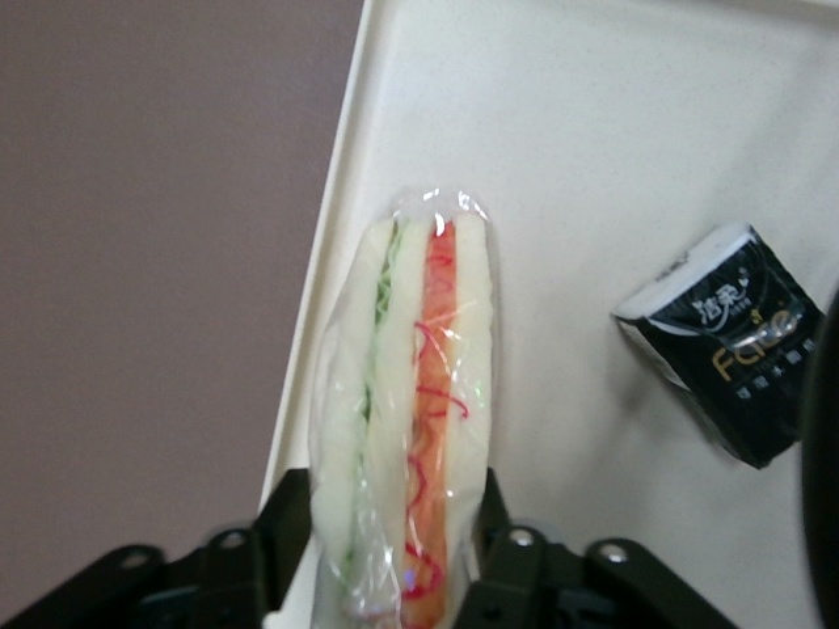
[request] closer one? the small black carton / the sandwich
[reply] The sandwich.
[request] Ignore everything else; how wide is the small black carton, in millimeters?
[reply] 66 mm.
